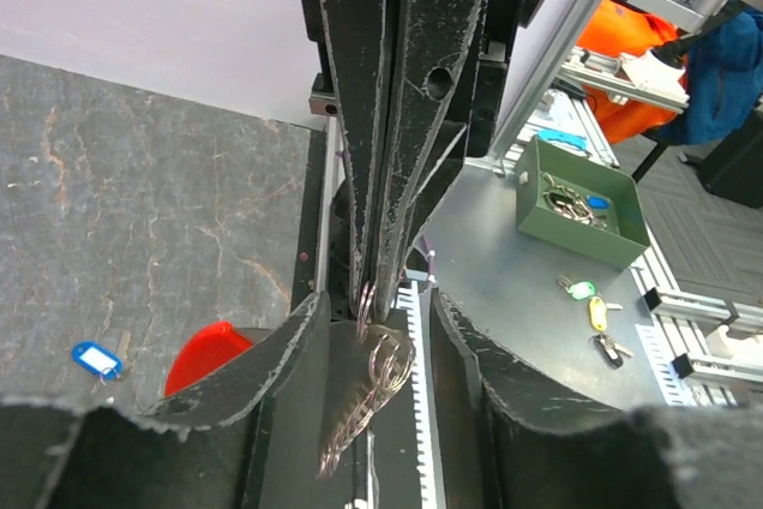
Question: How far in front of the tool tip does the blue-tagged key located at (91, 355) sit along the gripper's axis, ignoring sideways offset in millimetres? Roughly is fine. Spell it out.
Answer: one hundred thirty-eight millimetres

Question: left/right distance from the fingertips to the blue-tagged key located at (91, 355)
(Unit: millimetres) Roughly is fine. Spell it out.
Answer: left by two hundred sixty-nine millimetres

